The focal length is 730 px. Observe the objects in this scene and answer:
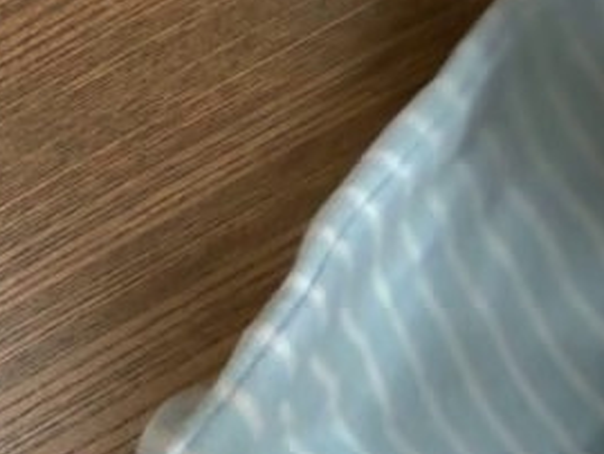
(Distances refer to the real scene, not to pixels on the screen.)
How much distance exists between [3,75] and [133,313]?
2.19 inches

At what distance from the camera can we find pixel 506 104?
0.159 meters

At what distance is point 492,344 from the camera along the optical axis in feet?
0.515

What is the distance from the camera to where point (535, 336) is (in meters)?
0.159

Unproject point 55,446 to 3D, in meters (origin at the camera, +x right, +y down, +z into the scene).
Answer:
(-0.051, 0.045, 0.142)

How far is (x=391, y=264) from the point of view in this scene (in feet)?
0.502

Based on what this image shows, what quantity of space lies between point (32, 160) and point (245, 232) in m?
0.046

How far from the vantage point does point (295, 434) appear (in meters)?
0.147

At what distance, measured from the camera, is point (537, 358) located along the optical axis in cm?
15.8

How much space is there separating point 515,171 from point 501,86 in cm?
1.7

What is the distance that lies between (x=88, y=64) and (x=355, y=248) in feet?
0.216

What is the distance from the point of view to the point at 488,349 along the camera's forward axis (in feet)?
0.514

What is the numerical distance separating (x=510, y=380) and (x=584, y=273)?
2.6 centimetres

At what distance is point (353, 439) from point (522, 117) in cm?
7.3

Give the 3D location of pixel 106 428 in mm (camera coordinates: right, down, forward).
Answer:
(-40, 42, 145)

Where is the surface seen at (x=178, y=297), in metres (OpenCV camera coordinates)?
(-0.026, 0.015, 0.149)

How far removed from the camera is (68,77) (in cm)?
14.5

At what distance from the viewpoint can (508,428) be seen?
0.157 metres
